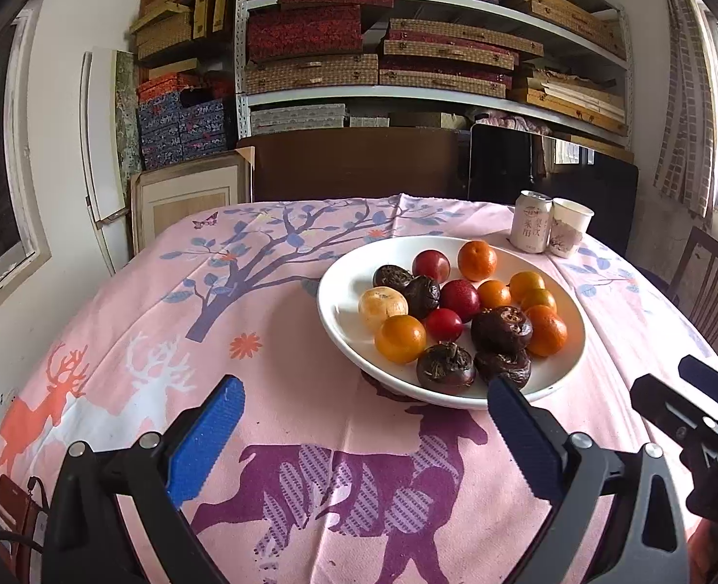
1. From this vantage point, how far off is pixel x=505, y=166 (centimeters)?
Approximately 99.1 cm.
2. From this vantage point, how far off is pixel x=431, y=454 (centimeters)?
Approximately 16.7 cm.
3. From this vantage point, how far off is pixel x=344, y=80 (centimeters)?
Approximately 93.2 cm.
4. From this vantage point, how far off is pixel x=419, y=532 (centimeters)?
Approximately 12.3 cm.
